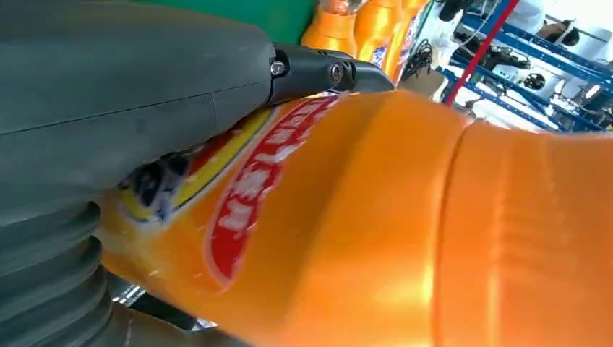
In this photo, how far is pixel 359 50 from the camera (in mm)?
454

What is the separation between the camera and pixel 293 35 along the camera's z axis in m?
0.382

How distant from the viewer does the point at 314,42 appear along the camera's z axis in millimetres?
379
